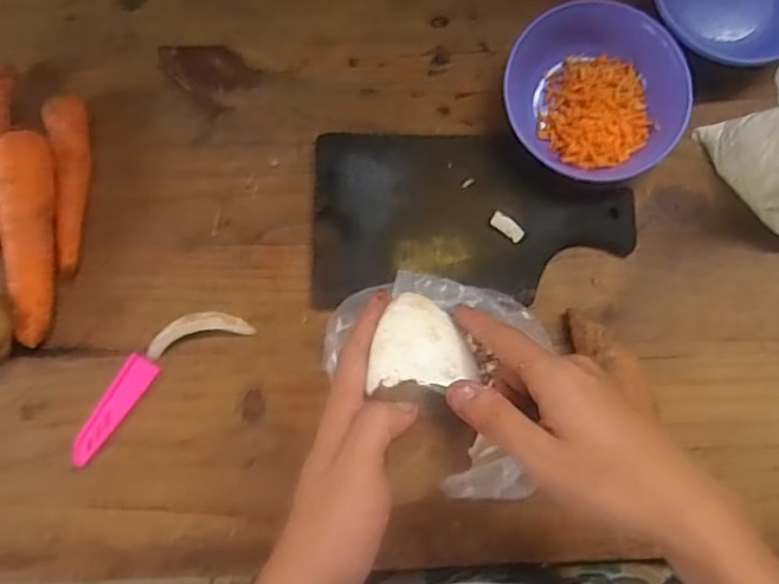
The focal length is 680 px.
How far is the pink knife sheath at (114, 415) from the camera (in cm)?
52.1
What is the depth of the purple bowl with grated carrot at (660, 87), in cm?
55.3
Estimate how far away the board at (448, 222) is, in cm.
55.0
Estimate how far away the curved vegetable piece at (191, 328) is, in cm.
52.7
